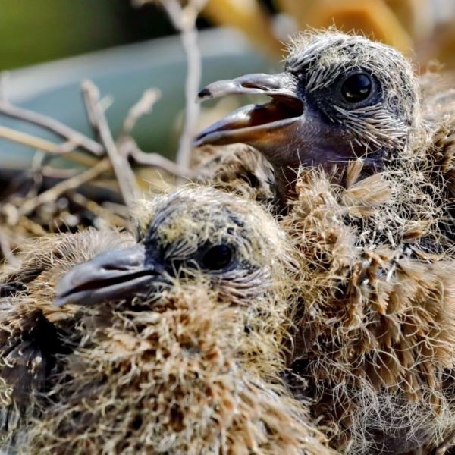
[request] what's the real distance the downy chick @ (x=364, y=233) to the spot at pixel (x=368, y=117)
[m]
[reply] 0.024 m
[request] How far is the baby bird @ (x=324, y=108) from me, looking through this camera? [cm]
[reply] 21.7 cm
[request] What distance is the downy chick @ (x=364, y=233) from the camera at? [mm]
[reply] 206 mm
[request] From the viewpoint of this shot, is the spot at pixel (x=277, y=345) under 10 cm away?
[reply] no
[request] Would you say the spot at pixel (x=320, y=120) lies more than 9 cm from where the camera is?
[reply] yes
